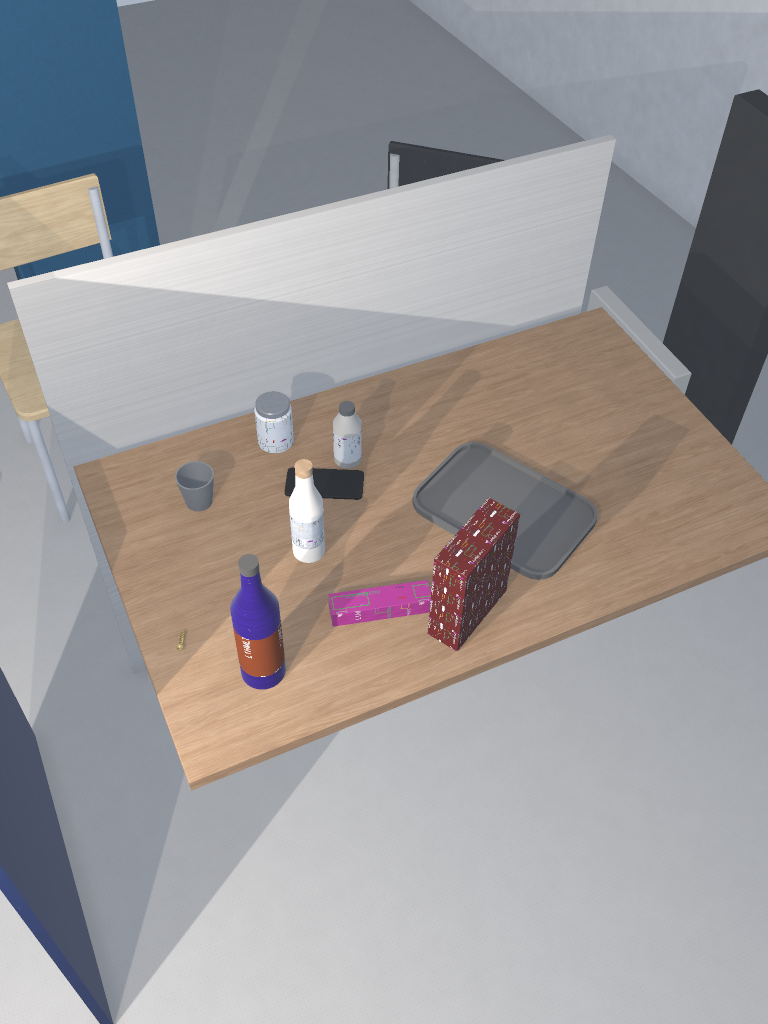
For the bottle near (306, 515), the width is 6 cm.
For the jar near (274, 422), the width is 7 cm.
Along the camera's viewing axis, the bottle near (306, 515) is 178 cm out.
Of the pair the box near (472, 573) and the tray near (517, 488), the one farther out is the tray.
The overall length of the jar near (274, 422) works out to 12 cm.
